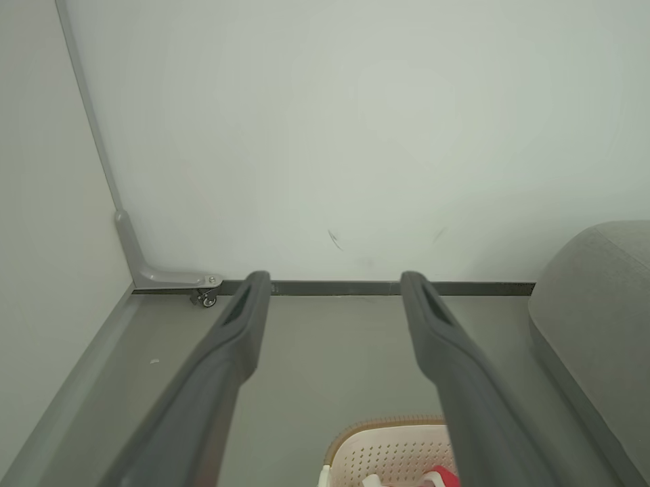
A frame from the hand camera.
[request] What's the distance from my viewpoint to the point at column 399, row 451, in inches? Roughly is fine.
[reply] Approximately 18 inches.
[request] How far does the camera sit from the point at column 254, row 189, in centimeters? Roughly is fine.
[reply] Somewhere near 76 centimeters.
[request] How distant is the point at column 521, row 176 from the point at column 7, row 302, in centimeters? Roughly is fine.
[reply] My estimate is 98 centimeters.
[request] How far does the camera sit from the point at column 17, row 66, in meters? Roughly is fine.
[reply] It's roughly 0.50 meters from the lens.
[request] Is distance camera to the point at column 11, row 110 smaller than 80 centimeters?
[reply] Yes.
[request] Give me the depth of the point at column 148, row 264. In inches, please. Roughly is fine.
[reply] It's about 33 inches away.
